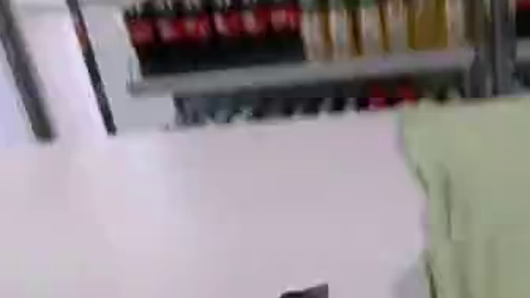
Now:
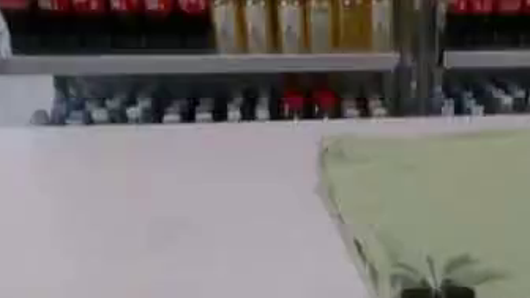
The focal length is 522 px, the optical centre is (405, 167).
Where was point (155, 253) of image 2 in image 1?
[260, 211]
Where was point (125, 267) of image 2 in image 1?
[239, 221]
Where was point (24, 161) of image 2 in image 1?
[161, 154]
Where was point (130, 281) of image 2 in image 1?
[243, 230]
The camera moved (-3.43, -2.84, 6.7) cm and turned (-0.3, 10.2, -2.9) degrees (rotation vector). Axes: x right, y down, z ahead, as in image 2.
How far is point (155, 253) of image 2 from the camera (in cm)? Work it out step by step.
Match in image 1: (260, 211)
Lens distortion: small
With the camera's turn undone = (260, 211) rotated by (0.3, -10.2, 2.9) degrees = (151, 201)
Shift in y = 201 - 253 = -52 px
Pixels from centre = 201 - 167 = 34 px
Depth = (focal length × move down - pixels from centre × move ahead) / shift = (522 × (-2.84) - 34 × 6.7) / (-52) = (-1482.48 - 227.8) / (-52) = -1710.28 / (-52) = 32.9 cm
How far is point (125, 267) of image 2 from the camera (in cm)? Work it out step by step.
Match in image 1: (239, 221)
Lens distortion: small
With the camera's turn undone = (239, 221) rotated by (0.3, -10.2, 2.9) degrees = (127, 211)
Shift in y = 211 - 267 = -56 px
Pixels from centre = 211 - 167 = 44 px
Depth = (focal length × move down - pixels from centre × move ahead) / shift = (522 × (-2.84) - 44 × 6.7) / (-56) = (-1482.48 - 294.8) / (-56) = -1777.28 / (-56) = 31.7 cm
